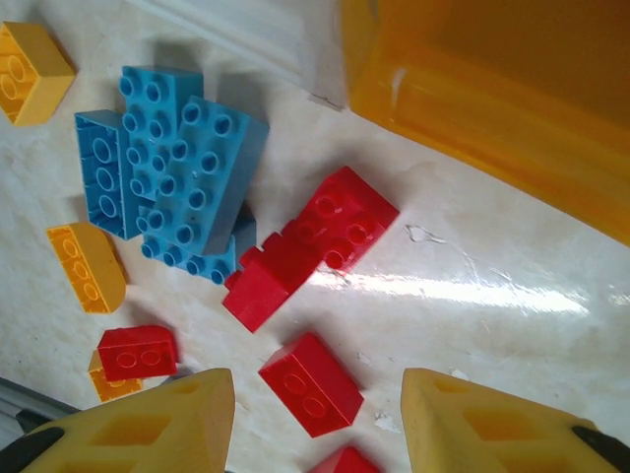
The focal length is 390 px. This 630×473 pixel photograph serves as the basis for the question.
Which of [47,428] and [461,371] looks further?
[461,371]

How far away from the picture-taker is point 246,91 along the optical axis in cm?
17.3

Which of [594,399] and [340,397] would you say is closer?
[594,399]

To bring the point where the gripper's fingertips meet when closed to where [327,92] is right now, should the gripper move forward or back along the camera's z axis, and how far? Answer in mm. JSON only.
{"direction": "forward", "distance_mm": 25}

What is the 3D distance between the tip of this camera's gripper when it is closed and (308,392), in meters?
0.115

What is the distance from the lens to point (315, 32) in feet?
0.309

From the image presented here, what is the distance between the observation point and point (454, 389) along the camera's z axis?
0.256 feet

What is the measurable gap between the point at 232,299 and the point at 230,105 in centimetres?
8.9

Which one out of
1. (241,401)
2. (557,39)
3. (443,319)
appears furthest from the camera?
(241,401)

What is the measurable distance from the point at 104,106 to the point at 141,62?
0.042m

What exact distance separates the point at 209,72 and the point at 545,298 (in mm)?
174

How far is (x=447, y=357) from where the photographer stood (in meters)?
0.180

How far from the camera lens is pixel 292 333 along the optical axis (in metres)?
0.219

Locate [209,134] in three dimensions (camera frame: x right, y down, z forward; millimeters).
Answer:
(-45, -45, 164)

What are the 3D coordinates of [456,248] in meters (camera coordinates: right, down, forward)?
(0.058, 0.003, 0.158)

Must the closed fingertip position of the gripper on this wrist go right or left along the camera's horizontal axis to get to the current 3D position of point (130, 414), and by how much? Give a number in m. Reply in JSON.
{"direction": "left", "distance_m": 0.034}

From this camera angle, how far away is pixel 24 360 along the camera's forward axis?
1.393ft

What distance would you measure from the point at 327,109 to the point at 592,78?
0.297 ft

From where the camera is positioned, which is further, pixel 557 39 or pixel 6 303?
pixel 6 303

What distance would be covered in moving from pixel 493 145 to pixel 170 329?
243 mm

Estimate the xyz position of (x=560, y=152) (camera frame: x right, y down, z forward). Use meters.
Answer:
(0.059, -0.021, 0.093)

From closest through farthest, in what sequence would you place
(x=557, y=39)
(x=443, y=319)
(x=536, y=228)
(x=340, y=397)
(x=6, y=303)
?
(x=557, y=39)
(x=536, y=228)
(x=443, y=319)
(x=340, y=397)
(x=6, y=303)

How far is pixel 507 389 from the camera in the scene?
6.80 inches

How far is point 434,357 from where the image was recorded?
7.21 inches

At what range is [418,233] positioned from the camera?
16.3 centimetres

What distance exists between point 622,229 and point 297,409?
169mm

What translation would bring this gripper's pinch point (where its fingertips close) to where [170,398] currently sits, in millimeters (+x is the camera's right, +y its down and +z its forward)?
(-28, -5, -19)
